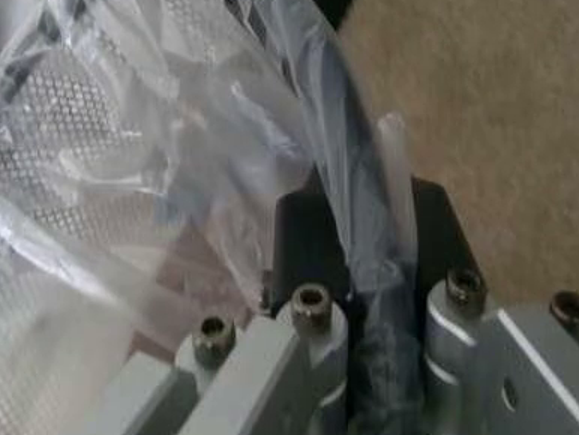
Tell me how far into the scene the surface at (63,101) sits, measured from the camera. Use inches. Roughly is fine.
7in
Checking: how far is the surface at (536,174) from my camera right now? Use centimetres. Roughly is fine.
34cm
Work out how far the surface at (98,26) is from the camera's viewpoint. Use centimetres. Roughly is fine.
16cm
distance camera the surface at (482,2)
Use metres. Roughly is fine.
0.39m
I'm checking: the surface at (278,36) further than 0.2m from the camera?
no
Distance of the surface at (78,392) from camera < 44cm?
yes
